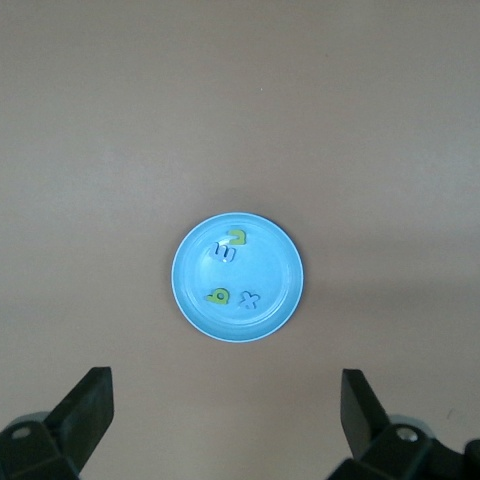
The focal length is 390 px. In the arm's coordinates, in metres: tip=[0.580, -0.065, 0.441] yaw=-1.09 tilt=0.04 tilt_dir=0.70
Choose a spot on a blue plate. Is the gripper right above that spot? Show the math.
Blue plate: pixel (238, 272)
Going straight down, the gripper lands at: (247, 268)
Gap right in the picture ≈ -0.014 m
Gap up in the picture ≈ -0.006 m
Picture right, in the arm's axes = (cos(yaw), sin(yaw)) = (cos(-1.09), sin(-1.09)) = (0.462, -0.887)
Picture up, in the arm's axes = (-sin(yaw), cos(yaw)) = (0.887, 0.462)
Move = gap right × picture right + gap up × picture up = -0.014 × (0.462, -0.887) + (-0.006) × (0.887, 0.462) = (-0.012, 0.010) m
Target = tip + move = (0.580, -0.065) + (-0.012, 0.010) = (0.568, -0.055) m
Length of the move = √((-0.012)² + 0.010²) = 0.016 m
Lined up (within 0.02 m)? 0.016 < 0.02, so yes
